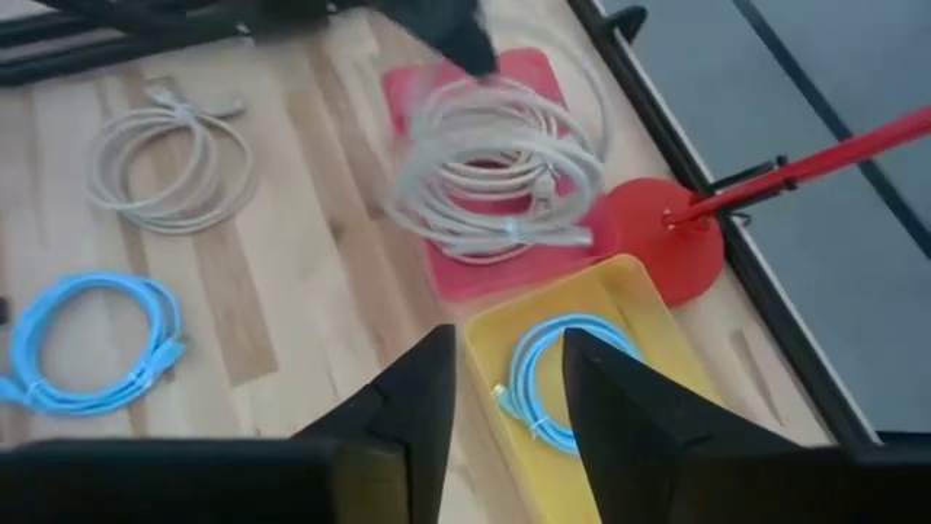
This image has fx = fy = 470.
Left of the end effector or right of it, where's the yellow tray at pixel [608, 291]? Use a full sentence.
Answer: From the hand's current position, the yellow tray at pixel [608, 291] is to the right.
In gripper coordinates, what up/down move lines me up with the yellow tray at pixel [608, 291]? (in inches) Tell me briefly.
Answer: Move the gripper 6 in down.
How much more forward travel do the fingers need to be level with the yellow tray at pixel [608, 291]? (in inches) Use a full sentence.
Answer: Ignoring sideways offset, the yellow tray at pixel [608, 291] is ahead of the fingertips along the gripper's axis by 14 in.
